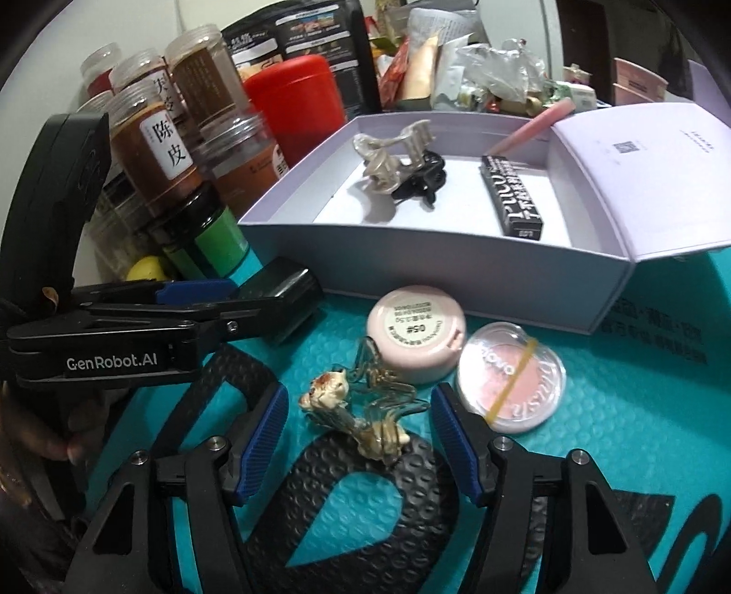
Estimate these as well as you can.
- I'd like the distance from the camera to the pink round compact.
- 12.7 cm
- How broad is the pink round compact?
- 4.5 cm
